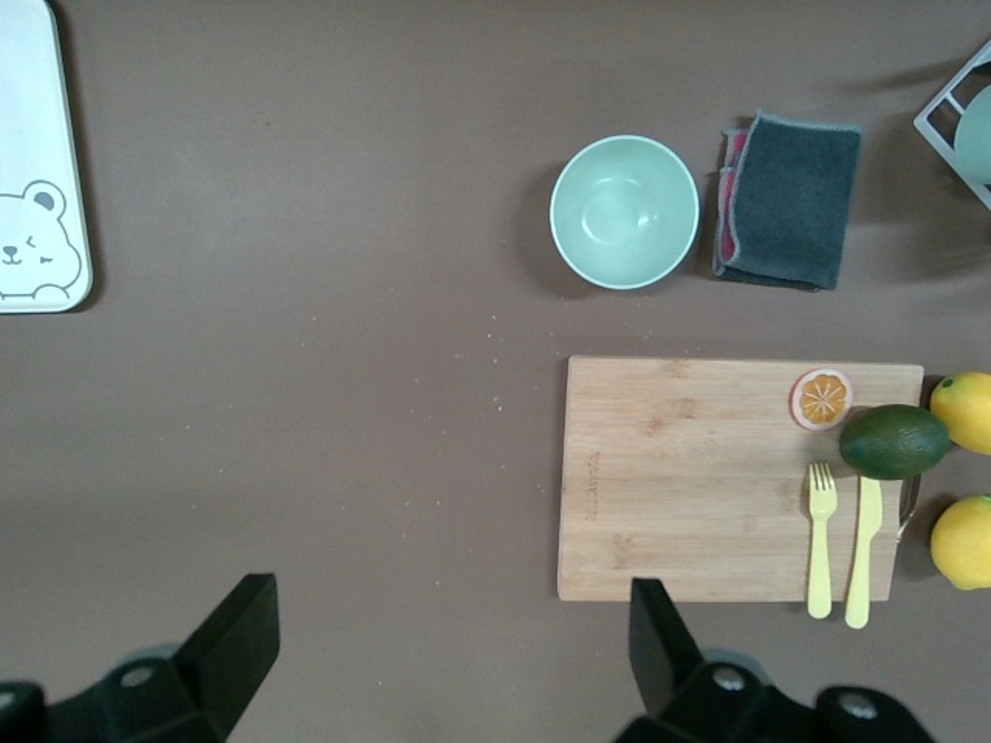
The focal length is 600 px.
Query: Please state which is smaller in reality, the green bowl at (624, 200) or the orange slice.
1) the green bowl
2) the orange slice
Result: 2
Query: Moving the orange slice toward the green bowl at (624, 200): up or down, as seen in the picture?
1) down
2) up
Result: 2
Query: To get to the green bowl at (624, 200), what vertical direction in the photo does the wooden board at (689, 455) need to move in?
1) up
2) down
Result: 1
